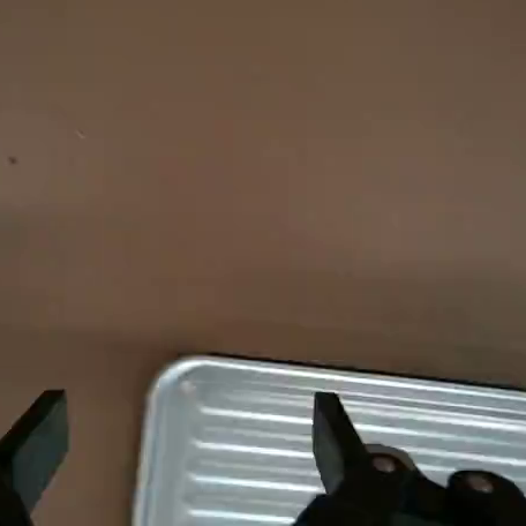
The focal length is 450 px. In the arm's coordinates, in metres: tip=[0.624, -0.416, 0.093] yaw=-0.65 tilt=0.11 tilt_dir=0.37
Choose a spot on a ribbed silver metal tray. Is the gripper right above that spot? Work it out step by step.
Ribbed silver metal tray: pixel (226, 453)
Where the gripper would land: (194, 340)
Error right in the image ≈ 0.017 m
Error up in the image ≈ -0.064 m
Image right, in the arm's axes = (cos(yaw), sin(yaw)) = (cos(-0.65), sin(-0.65)) = (0.796, -0.605)
Image up, in the arm's axes = (-sin(yaw), cos(yaw)) = (0.605, 0.796)
Move = error right · image right + error up · image up = 0.017 · (0.796, -0.605) + (-0.064) · (0.605, 0.796) = (-0.025, -0.061) m
Target = tip + move = (0.624, -0.416) + (-0.025, -0.061) = (0.599, -0.477) m
Length of the move = √((-0.025)² + (-0.061)²) = 0.066 m
Lined up (within 0.02 m)? 0.066 ≥ 0.02, so no
